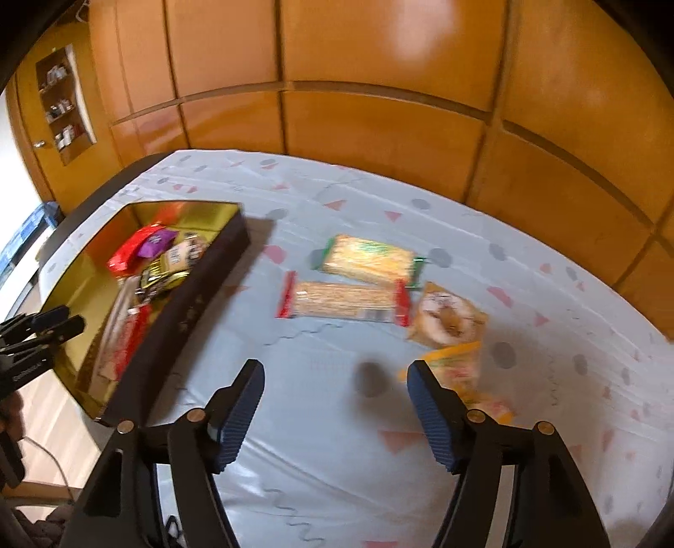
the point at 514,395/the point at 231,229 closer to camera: point at 514,395
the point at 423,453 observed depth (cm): 16.8
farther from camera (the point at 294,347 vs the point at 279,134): point at 279,134
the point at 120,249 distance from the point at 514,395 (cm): 53.4
